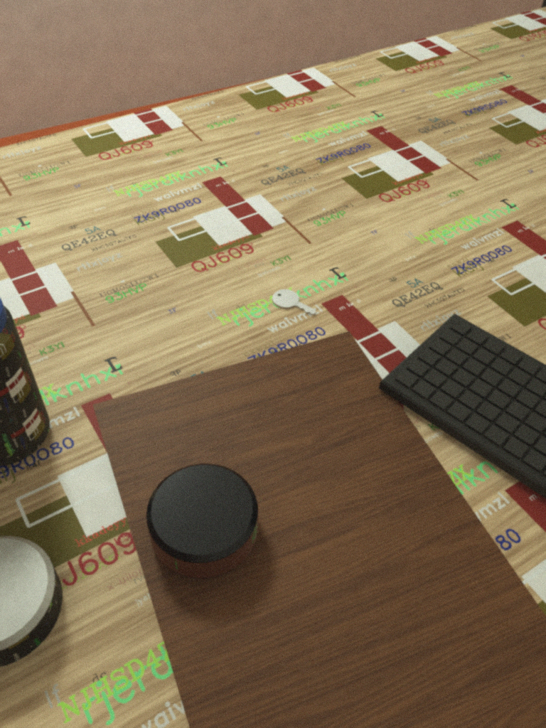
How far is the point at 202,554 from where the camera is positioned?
47.7 centimetres

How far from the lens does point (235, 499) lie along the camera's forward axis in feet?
1.668

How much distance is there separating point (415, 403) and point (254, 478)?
16.4cm

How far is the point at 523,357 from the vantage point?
647 millimetres

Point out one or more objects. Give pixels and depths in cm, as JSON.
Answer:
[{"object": "key", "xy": [290, 301], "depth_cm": 71.1}]

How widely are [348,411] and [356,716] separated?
0.258 meters

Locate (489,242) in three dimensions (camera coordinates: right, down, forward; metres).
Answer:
(0.260, -0.145, 0.794)

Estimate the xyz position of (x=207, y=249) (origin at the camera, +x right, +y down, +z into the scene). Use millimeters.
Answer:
(-77, -133, 770)

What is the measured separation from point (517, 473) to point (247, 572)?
0.243 metres

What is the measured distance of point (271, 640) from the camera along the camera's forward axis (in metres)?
0.472

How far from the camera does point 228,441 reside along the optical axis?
587 millimetres

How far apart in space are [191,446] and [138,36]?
7.919ft

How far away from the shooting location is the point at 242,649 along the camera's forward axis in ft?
1.533

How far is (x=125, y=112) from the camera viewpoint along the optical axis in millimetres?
2704

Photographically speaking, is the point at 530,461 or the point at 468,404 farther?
the point at 468,404

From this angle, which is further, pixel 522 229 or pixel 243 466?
pixel 522 229

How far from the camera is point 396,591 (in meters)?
0.499

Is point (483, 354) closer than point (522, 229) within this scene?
Yes
